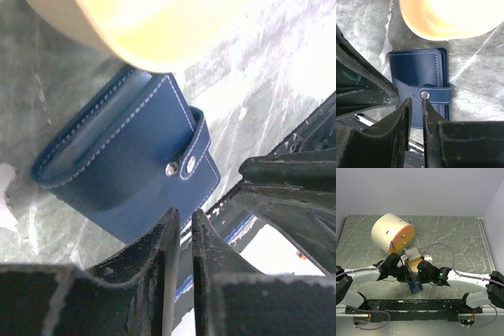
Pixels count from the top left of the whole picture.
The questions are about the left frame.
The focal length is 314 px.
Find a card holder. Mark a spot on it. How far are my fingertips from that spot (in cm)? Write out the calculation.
Where the fingertips would meet: at (185, 212), depth ≈ 14.9 cm
Card holder: at (125, 159), depth ≈ 15.0 cm
Forward = object depth - fingertip depth = 15.0 - 14.9 = 0.1 cm
Right of the fingertips ≈ -2.9 cm
Down from the fingertips ≈ -2.5 cm
Distance = sqrt(forward^2 + right^2 + down^2) = sqrt(0.1^2 + (-2.9)^2 + (-2.5)^2) = 3.8 cm
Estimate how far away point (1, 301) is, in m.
0.032
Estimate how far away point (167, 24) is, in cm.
12.5
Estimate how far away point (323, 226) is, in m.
0.137
